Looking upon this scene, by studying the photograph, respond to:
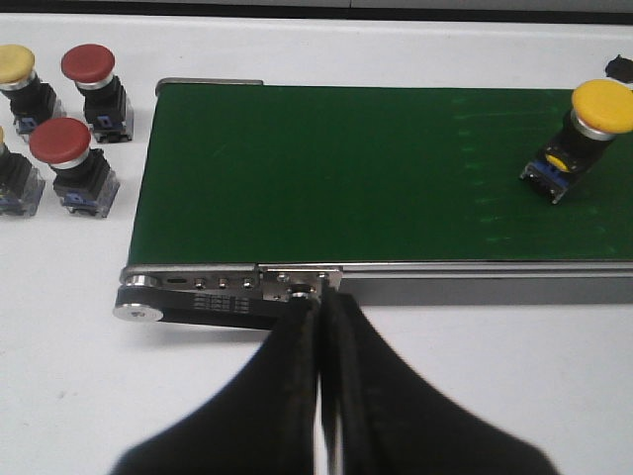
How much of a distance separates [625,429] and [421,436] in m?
0.34

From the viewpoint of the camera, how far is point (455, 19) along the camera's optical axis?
0.53m

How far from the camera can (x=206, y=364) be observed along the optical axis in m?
0.33

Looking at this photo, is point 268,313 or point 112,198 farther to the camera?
point 112,198

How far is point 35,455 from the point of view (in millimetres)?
293

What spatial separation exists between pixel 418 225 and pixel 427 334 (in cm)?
8.6

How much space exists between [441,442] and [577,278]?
0.981 ft

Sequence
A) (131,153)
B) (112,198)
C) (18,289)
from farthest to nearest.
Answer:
(131,153)
(112,198)
(18,289)

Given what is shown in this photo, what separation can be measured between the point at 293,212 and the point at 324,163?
0.149 ft

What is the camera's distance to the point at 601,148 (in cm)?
29.2

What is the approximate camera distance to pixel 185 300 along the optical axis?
0.932ft

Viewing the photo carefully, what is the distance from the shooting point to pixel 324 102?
36.3 cm

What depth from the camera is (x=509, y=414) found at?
1.048ft

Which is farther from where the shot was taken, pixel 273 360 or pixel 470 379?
pixel 470 379

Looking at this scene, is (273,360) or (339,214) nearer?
(273,360)

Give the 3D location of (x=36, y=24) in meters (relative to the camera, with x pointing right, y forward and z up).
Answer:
(-0.282, 0.490, 0.192)

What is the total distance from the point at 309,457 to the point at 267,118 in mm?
298

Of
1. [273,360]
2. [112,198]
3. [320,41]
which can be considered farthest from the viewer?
[320,41]

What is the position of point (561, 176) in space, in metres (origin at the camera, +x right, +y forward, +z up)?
(0.155, 0.310, 0.025)

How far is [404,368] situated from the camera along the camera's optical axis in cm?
8.3

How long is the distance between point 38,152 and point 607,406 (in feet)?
1.35

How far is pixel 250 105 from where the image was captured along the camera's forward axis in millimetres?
357

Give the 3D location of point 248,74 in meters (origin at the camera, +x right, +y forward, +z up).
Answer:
(-0.066, 0.470, 0.136)
